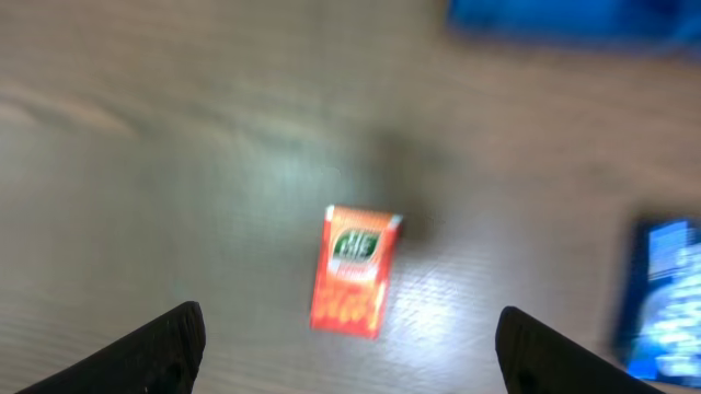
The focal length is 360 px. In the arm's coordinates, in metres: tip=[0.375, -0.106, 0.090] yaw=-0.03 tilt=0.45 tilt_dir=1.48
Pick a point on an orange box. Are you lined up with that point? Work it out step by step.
Orange box: pixel (355, 271)
Going straight down, the gripper lands at: (349, 264)
Gap right in the picture ≈ 0.003 m
Gap up in the picture ≈ -0.004 m
Picture right, in the arm's axes = (cos(yaw), sin(yaw)) = (cos(-0.03), sin(-0.03)) = (1.000, -0.030)
Picture up, in the arm's axes = (-sin(yaw), cos(yaw)) = (0.030, 1.000)
Move = gap right × picture right + gap up × picture up = 0.003 × (1.000, -0.030) + (-0.004) × (0.030, 1.000) = (0.003, -0.004) m
Goal = tip + move = (0.375, -0.106) + (0.003, -0.004) = (0.378, -0.110) m
Length of the move = √(0.003² + (-0.004)²) = 0.005 m
Lined up (within 0.02 m)? 0.005 < 0.02, so yes
